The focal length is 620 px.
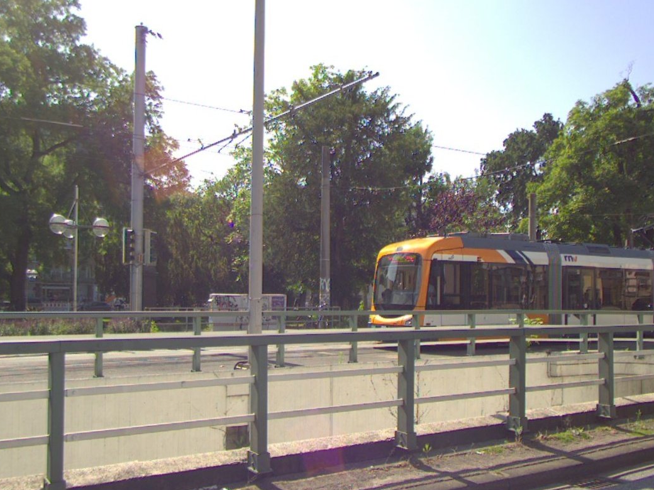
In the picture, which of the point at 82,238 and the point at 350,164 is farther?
the point at 82,238

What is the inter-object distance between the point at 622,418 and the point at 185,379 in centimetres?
559

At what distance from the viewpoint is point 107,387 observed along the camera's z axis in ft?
26.7

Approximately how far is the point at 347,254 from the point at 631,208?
68.3 feet

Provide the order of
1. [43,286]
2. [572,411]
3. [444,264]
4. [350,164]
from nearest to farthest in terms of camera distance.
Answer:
[572,411] → [444,264] → [350,164] → [43,286]

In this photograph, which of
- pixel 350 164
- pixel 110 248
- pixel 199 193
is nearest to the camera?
pixel 350 164

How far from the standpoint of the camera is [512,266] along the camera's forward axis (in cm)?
2003

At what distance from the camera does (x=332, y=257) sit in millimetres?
30626

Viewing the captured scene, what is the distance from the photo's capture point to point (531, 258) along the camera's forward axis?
20782 millimetres

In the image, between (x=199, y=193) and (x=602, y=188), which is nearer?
(x=602, y=188)

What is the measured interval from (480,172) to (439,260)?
48.6 meters

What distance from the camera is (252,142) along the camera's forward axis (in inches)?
387

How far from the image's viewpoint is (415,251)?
17852 mm

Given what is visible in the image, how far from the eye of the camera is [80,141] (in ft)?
109

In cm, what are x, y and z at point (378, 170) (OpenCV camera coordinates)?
(219, -313, 2798)

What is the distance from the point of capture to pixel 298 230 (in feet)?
104

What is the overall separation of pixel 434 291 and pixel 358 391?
25.4ft

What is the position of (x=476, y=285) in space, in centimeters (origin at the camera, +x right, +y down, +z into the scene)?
(445, 119, 1914)

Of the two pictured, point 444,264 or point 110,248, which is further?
point 110,248

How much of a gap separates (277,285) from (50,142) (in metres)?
25.0

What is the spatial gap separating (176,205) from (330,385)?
38.4 m

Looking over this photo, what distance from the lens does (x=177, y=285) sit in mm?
46600

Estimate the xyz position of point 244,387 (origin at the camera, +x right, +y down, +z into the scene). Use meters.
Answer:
(-1.29, 2.13, 9.41)
